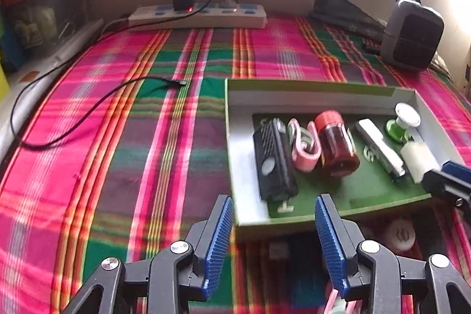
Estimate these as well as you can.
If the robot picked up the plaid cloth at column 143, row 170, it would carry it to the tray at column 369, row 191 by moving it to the right in the frame.
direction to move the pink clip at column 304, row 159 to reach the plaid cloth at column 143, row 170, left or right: left
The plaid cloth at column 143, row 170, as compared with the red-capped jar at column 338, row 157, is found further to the left in the image.
